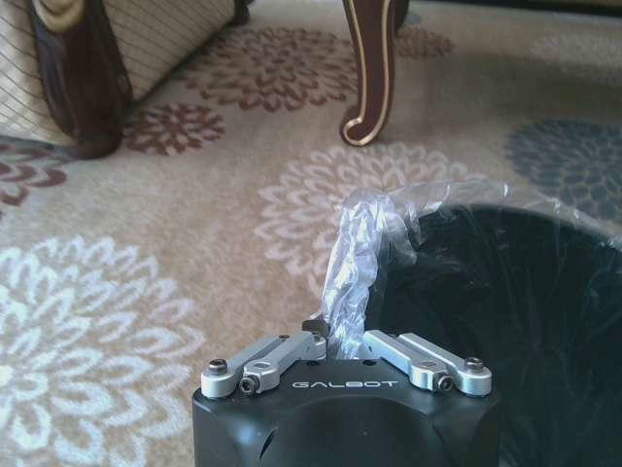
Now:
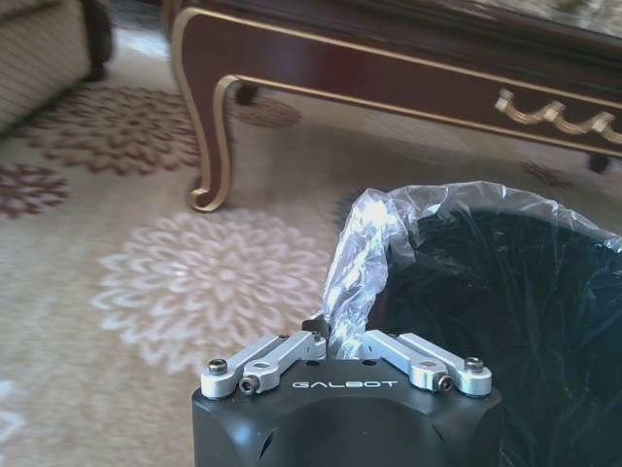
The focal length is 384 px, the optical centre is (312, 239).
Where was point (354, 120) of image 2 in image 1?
[518, 44]
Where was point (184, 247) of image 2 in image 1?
[340, 181]
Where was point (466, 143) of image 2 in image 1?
out of view
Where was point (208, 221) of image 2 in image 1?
[363, 155]
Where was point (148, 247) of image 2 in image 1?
[304, 180]
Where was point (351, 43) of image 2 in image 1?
out of view
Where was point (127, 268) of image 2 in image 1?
[286, 200]
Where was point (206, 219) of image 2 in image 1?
[360, 153]
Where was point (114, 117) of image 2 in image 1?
[260, 56]
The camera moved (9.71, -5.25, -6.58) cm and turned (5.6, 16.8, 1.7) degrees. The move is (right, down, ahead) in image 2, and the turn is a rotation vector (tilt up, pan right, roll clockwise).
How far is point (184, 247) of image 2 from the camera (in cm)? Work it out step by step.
Same point in image 1: (340, 181)
Lens distortion: small
Corrected for the turn = (340, 181) rotated by (-5.6, -16.8, -1.7) degrees = (225, 219)
Disparity in x = 225 - 184 = 41 px
Pixels from centre = 225 - 312 = -87 px
Depth = (focal length * move right - pixels from centre * move ahead) / disparity = (384 * 9.71 - (-87) * (-6.58)) / 41 = (3728.64 - 572.46) / 41 = 3156.18 / 41 = 77.0 cm
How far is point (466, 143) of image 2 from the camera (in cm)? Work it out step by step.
Same point in image 1: out of view, so can't triangulate
Depth by eye ≈ 155.0 cm
